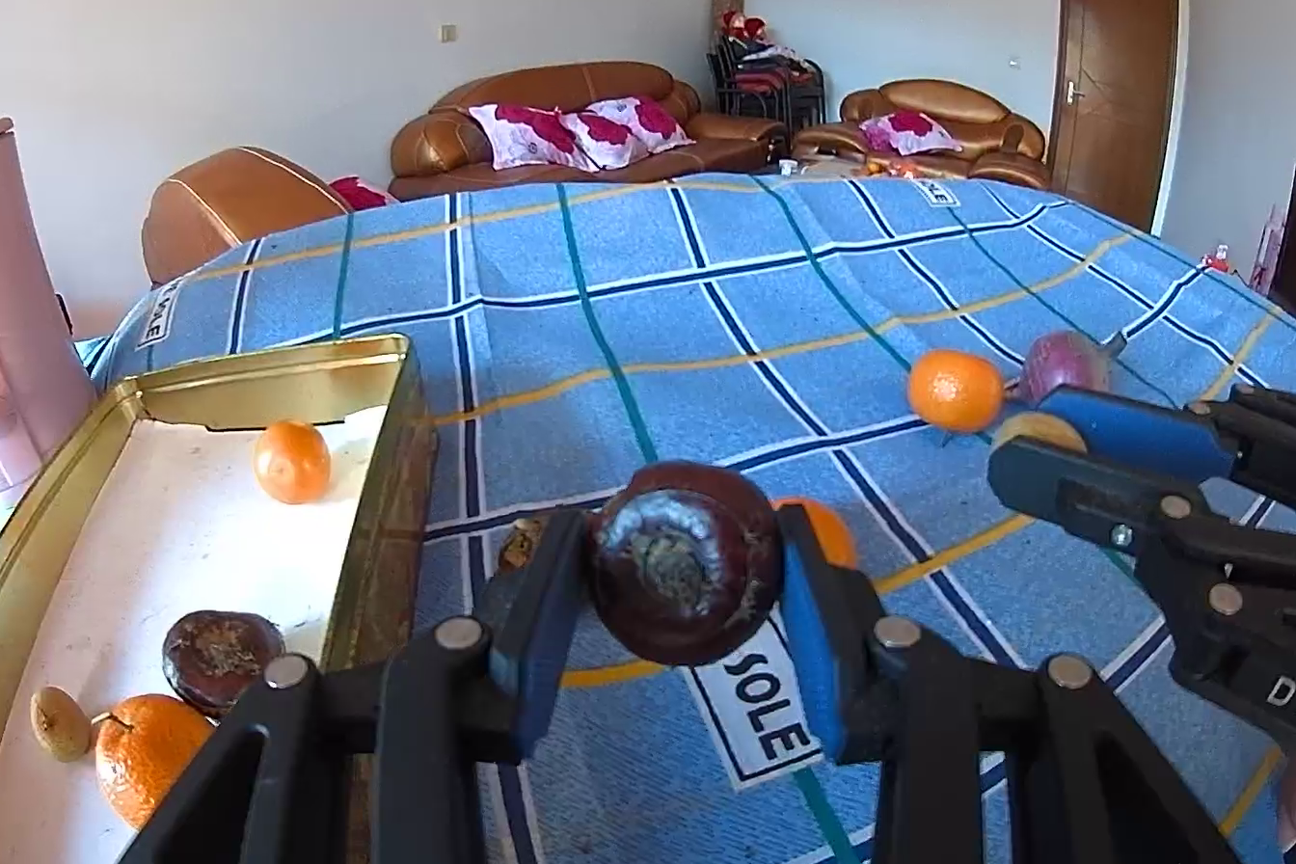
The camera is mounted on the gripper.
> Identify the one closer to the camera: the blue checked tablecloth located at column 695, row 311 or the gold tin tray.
It looks like the gold tin tray is nearer.
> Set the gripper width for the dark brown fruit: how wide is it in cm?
I'd estimate 3.5 centimeters.
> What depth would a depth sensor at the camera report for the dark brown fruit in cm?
About 10.0 centimeters from the camera.
